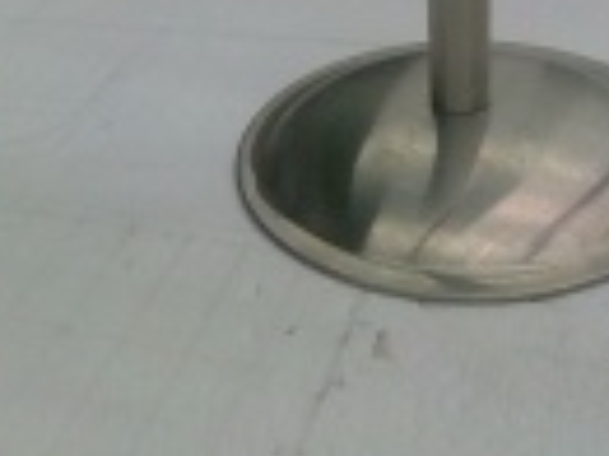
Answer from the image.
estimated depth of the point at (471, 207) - 30.8 centimetres.
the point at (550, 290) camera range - 28.5 centimetres.
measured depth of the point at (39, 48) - 42.9 centimetres.
